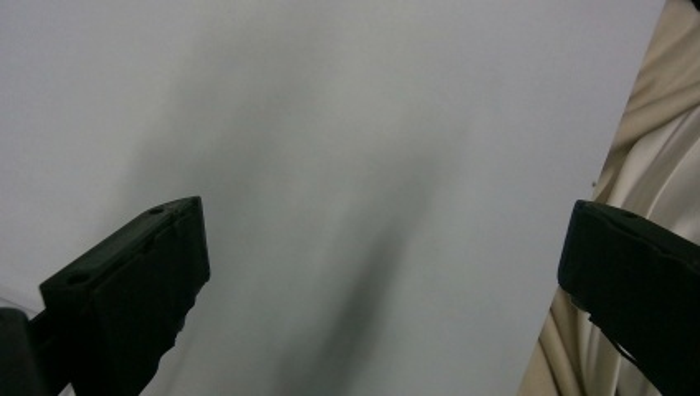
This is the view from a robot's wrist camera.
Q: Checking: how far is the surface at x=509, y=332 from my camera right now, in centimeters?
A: 17.3 centimeters
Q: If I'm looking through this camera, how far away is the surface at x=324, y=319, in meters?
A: 0.168 meters
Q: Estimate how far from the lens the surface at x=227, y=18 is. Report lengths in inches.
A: 6.9 inches
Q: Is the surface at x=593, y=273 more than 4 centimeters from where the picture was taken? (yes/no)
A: Yes
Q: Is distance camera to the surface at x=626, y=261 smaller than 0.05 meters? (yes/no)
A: No
